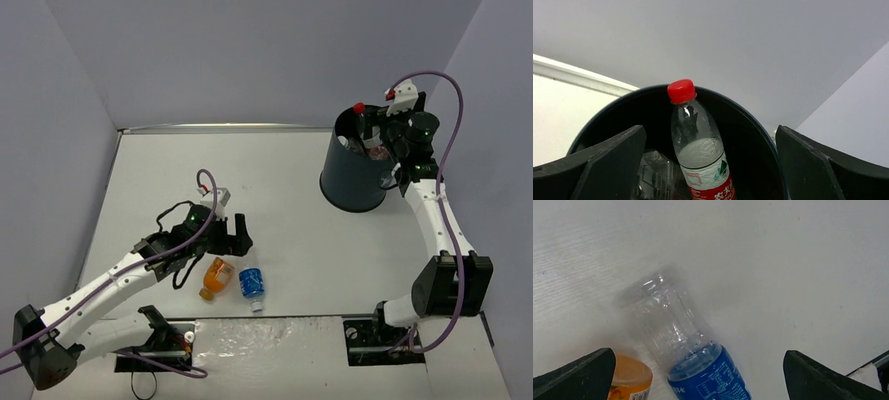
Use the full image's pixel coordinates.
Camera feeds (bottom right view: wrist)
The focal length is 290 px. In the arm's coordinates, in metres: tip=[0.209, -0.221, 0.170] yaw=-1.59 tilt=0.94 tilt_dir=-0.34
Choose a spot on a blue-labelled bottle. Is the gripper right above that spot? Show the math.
Blue-labelled bottle: pixel (707, 388)
Where the gripper would land: (643, 337)
Offset right in the picture ≈ 0.046 m
Offset up in the picture ≈ -0.041 m
Picture right, in the arm's axes = (cos(yaw), sin(yaw)) = (cos(-1.59), sin(-1.59)) = (-0.019, -1.000)
Picture up, in the arm's axes = (-sin(yaw), cos(yaw)) = (1.000, -0.019)
Move = offset right * picture right + offset up * picture up = 0.046 * (-0.019, -1.000) + (-0.041) * (1.000, -0.019) = (-0.042, -0.045) m
Target = tip + move = (0.209, -0.221) + (-0.042, -0.045) = (0.167, -0.266) m
Distance to move = sqrt((-0.042)^2 + (-0.045)^2) = 0.062 m
Lined up (within 0.02 m)? 0.062 >= 0.02, so no
